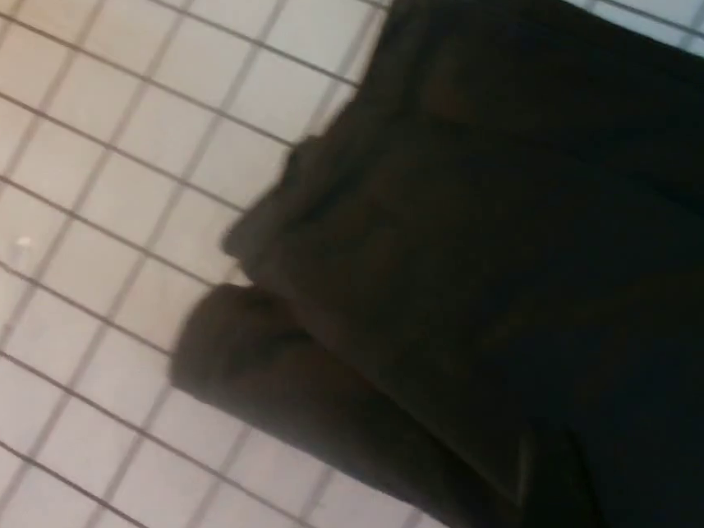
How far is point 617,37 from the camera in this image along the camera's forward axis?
32.3 cm

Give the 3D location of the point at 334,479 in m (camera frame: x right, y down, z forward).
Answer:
(-0.008, 0.099, 0.343)

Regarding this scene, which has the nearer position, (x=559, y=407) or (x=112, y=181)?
(x=559, y=407)

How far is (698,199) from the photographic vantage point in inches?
12.12

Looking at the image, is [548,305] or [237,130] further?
[237,130]

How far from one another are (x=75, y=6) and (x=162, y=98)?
71 millimetres

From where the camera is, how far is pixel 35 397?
0.392m

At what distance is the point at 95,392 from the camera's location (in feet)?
1.258

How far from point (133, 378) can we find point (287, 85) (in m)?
0.162

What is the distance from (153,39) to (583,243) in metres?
0.237

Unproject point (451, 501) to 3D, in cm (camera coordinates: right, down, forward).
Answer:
(4.3, 10.4, 32.3)

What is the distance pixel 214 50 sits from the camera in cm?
38.1

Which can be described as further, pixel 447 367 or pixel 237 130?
pixel 237 130

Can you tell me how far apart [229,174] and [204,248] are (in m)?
0.038

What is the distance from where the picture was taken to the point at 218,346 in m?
0.365

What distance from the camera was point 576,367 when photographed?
304 mm

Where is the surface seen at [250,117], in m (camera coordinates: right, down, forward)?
(-0.049, -0.072, 0.372)

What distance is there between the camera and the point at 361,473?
335mm

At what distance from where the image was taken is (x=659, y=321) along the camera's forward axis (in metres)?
0.303

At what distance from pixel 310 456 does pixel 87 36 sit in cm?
24.1

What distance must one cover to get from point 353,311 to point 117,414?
0.437 ft
